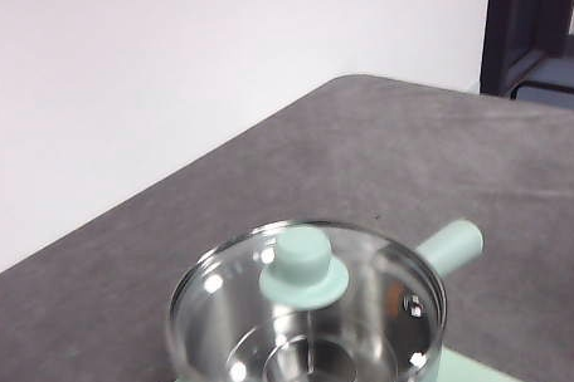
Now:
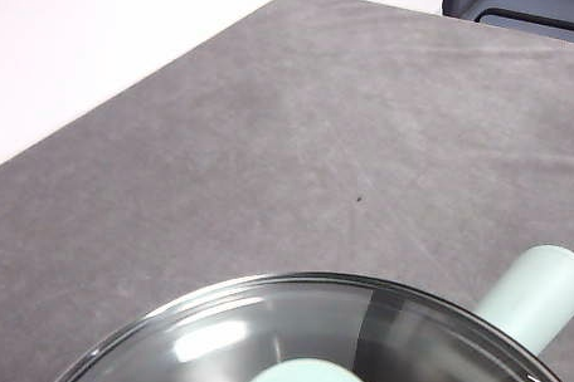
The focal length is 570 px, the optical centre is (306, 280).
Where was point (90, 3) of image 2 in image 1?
[199, 88]
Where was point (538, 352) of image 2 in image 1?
[445, 273]
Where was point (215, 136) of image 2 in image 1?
[280, 177]
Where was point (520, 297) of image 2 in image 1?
[437, 245]
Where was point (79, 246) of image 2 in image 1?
[188, 245]
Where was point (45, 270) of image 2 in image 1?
[167, 258]
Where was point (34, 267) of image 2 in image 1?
[160, 256]
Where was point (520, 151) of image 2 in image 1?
[500, 187]
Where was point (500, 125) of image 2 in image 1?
[488, 169]
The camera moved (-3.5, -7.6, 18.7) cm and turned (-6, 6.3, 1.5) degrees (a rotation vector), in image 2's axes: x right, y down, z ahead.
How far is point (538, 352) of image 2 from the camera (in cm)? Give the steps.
Same point in image 1: (445, 273)
Lens distortion: small
Corrected for the turn = (445, 273) rotated by (6, -6.3, -1.5) degrees = (380, 211)
Shift in x = 380 − 538 = -158 px
Pixels from centre = 380 − 306 = 74 px
Depth = (focal length × move right − pixels from centre × move ahead) ÷ shift = (570 × (-3.5) − 74 × 18.7) ÷ (-158) = (-1995 − 1383.8) ÷ (-158) = -3378.8 ÷ (-158) = 21.4 cm
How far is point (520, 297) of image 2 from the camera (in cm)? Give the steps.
Same point in image 1: (437, 245)
Lens distortion: small
Corrected for the turn = (437, 245) rotated by (6, -6.3, -1.5) degrees = (372, 183)
Shift in x = 372 − 520 = -148 px
Pixels from centre = 372 − 306 = 66 px
Depth = (focal length × move right − pixels from centre × move ahead) ÷ shift = (570 × (-3.5) − 66 × 18.7) ÷ (-148) = (-1995 − 1234.2) ÷ (-148) = -3229.2 ÷ (-148) = 21.8 cm
